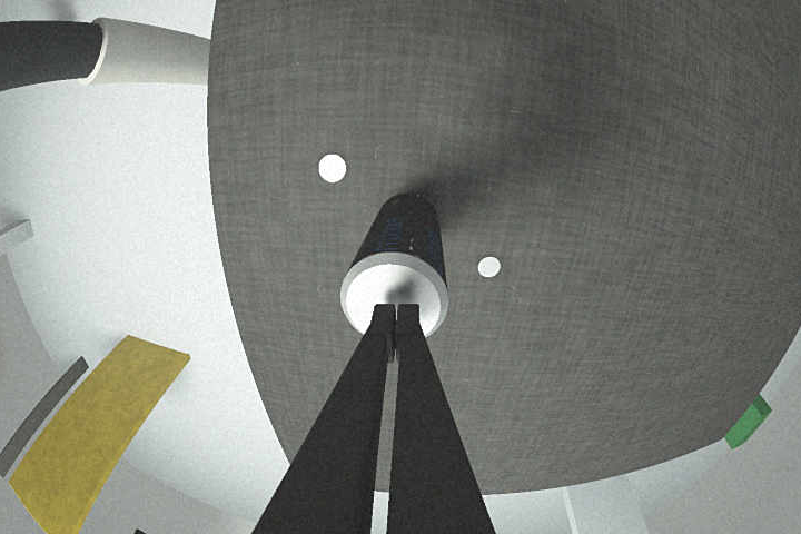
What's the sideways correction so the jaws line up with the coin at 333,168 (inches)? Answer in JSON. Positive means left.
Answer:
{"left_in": 2.4}
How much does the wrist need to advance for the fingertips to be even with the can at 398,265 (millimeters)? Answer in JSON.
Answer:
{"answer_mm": 7}
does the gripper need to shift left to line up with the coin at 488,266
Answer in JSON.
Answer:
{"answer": false}
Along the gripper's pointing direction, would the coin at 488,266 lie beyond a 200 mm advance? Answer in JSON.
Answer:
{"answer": false}
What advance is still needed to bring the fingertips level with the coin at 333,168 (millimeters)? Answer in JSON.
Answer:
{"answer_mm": 140}
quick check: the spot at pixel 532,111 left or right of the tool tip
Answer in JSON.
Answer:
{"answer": "right"}
